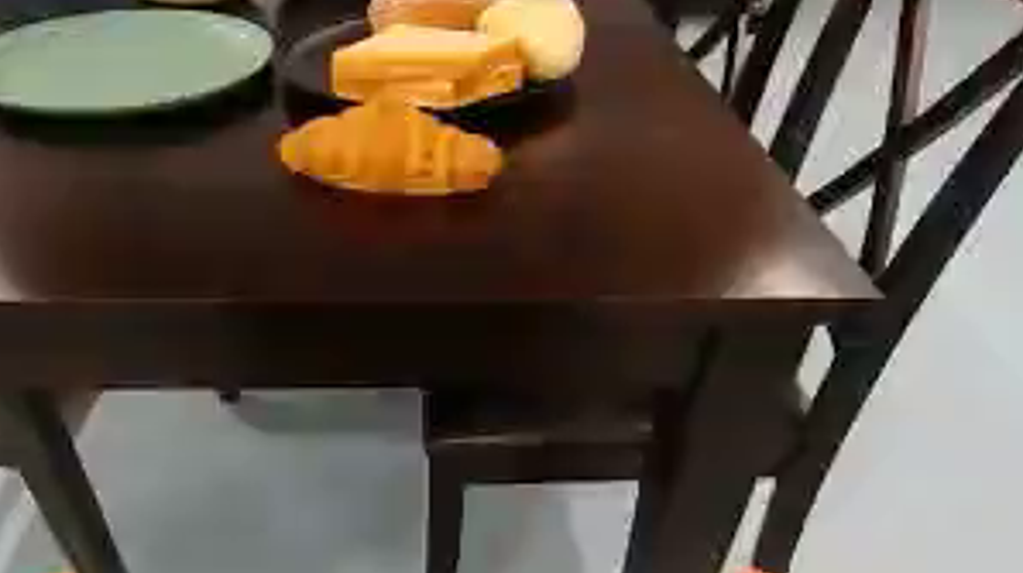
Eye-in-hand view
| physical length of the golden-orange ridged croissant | 14 centimeters |
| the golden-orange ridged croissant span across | 6 centimeters |
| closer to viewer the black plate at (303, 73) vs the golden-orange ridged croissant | the golden-orange ridged croissant |
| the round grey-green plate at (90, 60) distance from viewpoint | 69 centimeters |
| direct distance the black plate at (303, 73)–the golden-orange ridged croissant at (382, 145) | 19 centimeters |
